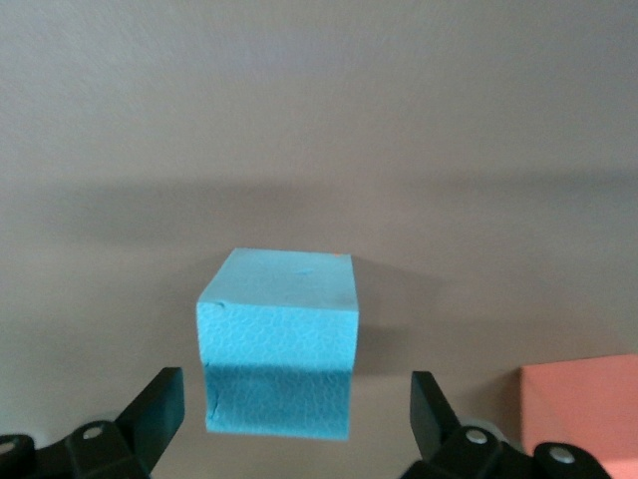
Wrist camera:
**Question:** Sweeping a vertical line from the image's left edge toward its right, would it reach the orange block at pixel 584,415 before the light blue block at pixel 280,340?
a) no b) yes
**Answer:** a

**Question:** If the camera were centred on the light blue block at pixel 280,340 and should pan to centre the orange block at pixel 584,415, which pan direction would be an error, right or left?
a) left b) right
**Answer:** a

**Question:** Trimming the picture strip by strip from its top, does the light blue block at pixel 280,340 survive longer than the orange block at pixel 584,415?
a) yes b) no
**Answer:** b

